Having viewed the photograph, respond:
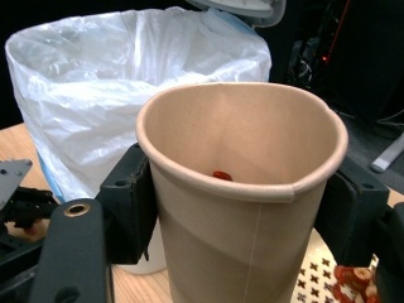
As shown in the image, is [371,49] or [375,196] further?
[371,49]

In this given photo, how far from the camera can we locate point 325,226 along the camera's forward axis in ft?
0.281

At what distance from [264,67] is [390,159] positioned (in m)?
1.638

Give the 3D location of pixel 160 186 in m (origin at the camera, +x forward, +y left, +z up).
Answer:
(0.073, 0.011, -0.009)

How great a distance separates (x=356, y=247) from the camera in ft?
0.250

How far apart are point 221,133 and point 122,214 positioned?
67 mm

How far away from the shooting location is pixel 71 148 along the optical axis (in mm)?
169

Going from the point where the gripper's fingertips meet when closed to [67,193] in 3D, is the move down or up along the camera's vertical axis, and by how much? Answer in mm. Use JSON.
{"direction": "down", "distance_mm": 28}

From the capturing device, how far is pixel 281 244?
7.1 centimetres

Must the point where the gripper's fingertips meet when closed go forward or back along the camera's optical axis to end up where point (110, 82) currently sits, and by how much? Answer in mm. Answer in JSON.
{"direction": "forward", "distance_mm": 53}

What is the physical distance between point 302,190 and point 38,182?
18.43 inches

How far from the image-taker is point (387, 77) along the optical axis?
1418 millimetres

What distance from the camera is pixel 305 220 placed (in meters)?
0.072

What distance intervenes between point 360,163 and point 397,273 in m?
1.671

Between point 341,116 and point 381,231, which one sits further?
point 341,116

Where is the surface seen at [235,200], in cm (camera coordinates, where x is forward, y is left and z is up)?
(6.1, -0.7, -1.1)

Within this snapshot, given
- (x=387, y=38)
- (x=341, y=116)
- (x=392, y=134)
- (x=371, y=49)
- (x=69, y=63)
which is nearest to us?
(x=69, y=63)

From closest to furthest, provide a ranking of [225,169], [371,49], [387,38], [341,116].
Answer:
[225,169], [387,38], [371,49], [341,116]

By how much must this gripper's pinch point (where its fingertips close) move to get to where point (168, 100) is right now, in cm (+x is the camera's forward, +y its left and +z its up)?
(-1.5, 2.3, 2.4)

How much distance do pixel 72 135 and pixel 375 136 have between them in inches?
76.94

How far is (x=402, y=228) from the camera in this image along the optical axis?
0.062 metres

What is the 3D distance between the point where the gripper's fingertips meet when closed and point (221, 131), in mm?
23

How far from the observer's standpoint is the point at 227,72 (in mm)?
196

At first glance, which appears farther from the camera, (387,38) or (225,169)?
(387,38)

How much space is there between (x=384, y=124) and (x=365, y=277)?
1.941m

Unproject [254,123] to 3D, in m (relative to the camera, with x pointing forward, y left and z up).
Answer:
(0.121, -0.023, 0.013)

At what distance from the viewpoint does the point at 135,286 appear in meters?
0.314
